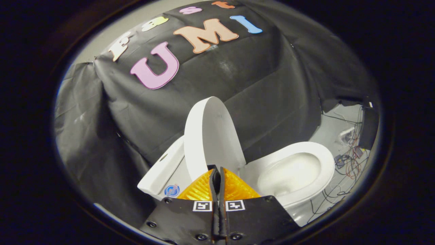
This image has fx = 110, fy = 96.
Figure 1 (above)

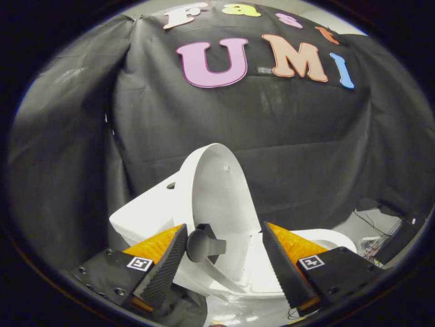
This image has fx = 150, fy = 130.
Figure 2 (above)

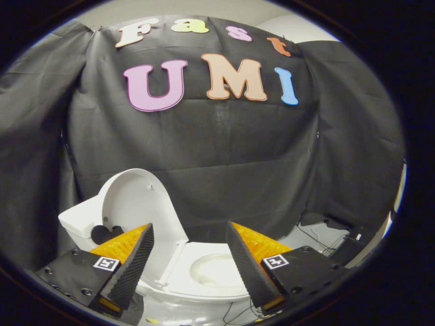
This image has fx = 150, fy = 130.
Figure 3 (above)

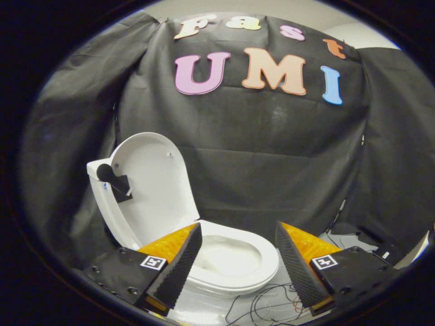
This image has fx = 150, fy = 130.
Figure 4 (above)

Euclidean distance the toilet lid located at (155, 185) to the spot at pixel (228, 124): 46.6 centimetres.
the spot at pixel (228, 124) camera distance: 71.0 centimetres.
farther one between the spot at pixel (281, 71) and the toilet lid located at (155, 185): The spot at pixel (281, 71).
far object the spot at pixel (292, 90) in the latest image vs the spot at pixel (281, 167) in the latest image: The spot at pixel (281, 167) in the latest image.
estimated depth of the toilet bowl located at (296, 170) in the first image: 38.3 centimetres.
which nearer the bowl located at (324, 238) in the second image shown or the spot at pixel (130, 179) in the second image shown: The bowl located at (324, 238) in the second image shown.
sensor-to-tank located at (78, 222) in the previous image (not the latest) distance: 17.7 centimetres.
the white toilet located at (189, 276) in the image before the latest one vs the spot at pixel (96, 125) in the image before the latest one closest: The white toilet located at (189, 276) in the image before the latest one.
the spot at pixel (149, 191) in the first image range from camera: 19.5 centimetres.
